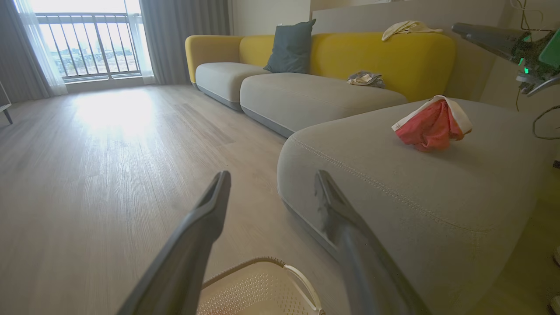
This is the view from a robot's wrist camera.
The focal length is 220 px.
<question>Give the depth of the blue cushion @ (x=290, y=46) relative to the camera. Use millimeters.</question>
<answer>Roughly 1778 mm.</answer>
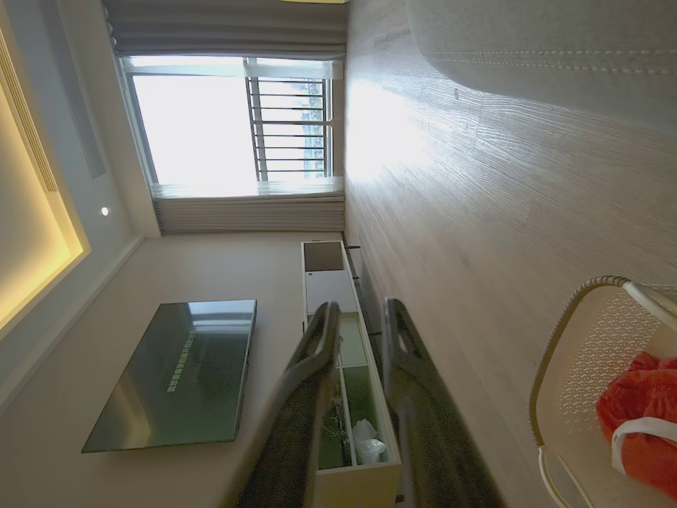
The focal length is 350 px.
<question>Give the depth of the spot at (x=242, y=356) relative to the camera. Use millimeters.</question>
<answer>Roughly 2181 mm.</answer>
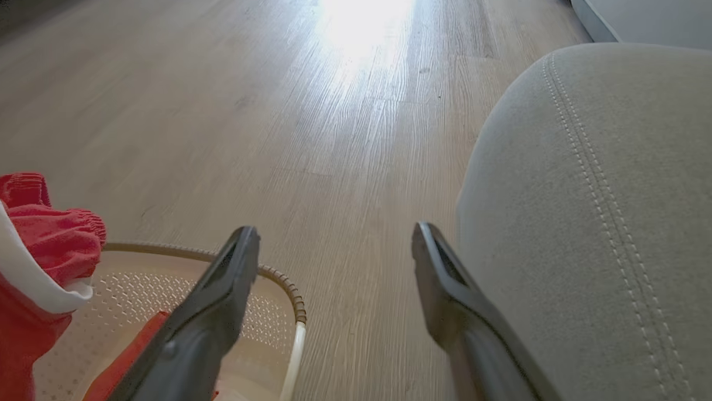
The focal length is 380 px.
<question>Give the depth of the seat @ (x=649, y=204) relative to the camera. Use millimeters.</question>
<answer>Roughly 223 mm.</answer>
